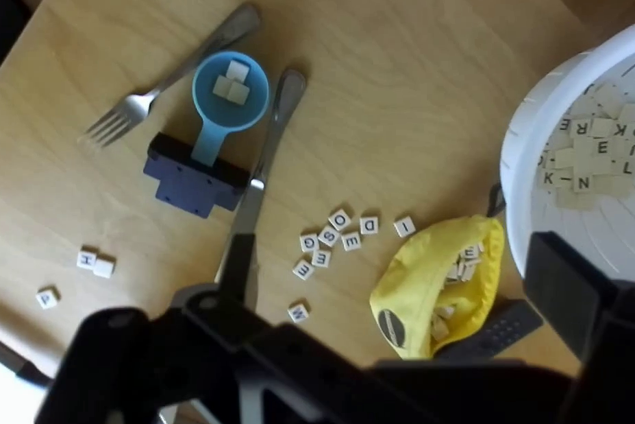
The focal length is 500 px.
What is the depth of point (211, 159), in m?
0.48
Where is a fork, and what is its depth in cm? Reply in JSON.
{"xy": [130, 110], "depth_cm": 49.3}
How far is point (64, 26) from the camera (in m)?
0.47
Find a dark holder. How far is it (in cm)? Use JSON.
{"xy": [197, 185], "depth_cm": 47.1}
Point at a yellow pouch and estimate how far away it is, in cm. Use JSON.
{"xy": [410, 293], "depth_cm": 51.4}
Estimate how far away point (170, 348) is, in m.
0.11
